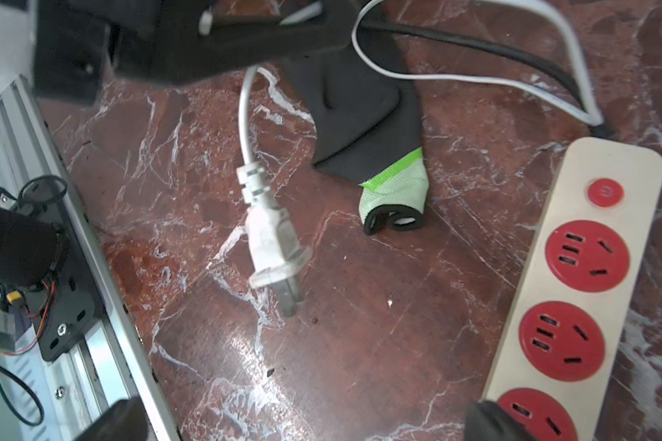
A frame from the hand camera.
Looking down the gripper's axis, how far ahead of the tips is the plug located at x=279, y=256? A rough figure will do. Answer: 0.05 m
What's the vertical misalignment between the gripper heading and the plug located at x=279, y=256, seen in the wrist cam? A rough figure will do. Answer: up: 0.01 m
For alignment with the plug located at x=279, y=256, what lateral step should the arm take? A rough figure will do. Answer: left: 0.01 m
